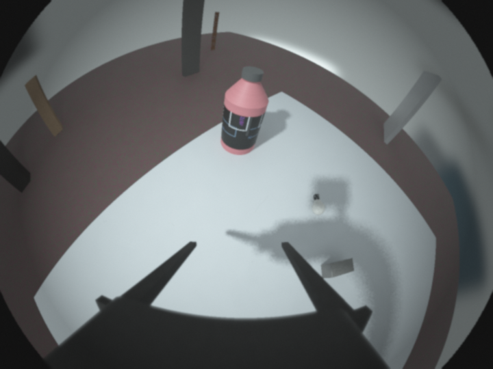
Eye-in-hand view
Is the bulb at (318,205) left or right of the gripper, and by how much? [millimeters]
Right: 128mm.
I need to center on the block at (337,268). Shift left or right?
Right.
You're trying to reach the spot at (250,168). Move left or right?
Right.
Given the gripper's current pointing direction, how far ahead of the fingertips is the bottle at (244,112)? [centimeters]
Approximately 6.3cm.
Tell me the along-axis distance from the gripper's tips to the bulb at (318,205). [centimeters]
Approximately 10.1cm.
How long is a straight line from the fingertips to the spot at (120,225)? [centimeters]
Approximately 19.6cm.
